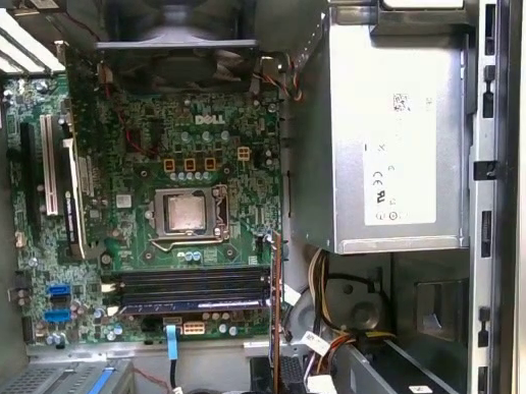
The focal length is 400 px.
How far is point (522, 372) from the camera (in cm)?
22.8
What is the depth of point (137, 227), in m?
0.370
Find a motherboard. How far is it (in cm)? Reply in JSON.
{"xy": [146, 198], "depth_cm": 36.8}
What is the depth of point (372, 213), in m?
0.234
